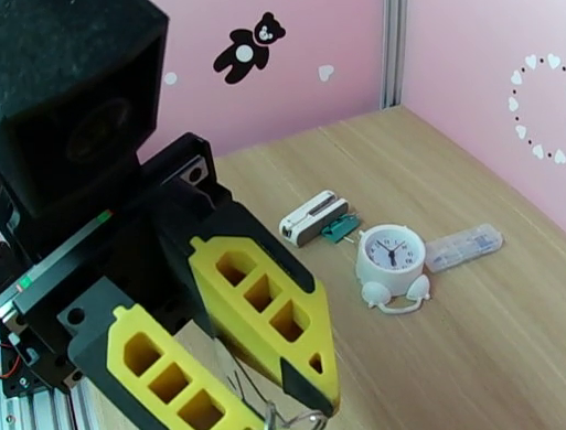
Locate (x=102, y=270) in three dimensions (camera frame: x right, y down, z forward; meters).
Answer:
(-0.058, 0.018, 0.142)

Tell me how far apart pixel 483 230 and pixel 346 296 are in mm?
228

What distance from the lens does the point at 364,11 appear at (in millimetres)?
861

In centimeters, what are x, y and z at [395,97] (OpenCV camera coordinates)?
(24.9, -25.8, 98.0)

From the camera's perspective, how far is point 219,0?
72.9 cm

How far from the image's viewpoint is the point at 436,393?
45.1 centimetres

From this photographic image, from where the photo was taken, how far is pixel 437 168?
0.76m

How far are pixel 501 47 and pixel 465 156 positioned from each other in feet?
0.70

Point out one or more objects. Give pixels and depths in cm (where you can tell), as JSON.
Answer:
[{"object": "white-and-green block", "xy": [317, 216], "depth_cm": 63.6}, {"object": "white clock", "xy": [390, 255], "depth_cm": 57.3}, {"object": "clear stick", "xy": [465, 247]}]

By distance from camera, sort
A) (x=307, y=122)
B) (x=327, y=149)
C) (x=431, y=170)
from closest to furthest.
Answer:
(x=431, y=170) < (x=327, y=149) < (x=307, y=122)

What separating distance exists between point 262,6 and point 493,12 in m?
0.41

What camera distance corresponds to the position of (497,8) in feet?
2.10

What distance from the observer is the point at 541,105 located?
624mm

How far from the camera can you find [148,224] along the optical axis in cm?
15.3

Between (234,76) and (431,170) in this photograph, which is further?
(234,76)

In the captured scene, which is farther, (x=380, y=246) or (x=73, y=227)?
(x=380, y=246)

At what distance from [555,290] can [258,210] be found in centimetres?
44.9

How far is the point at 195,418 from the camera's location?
0.395 ft
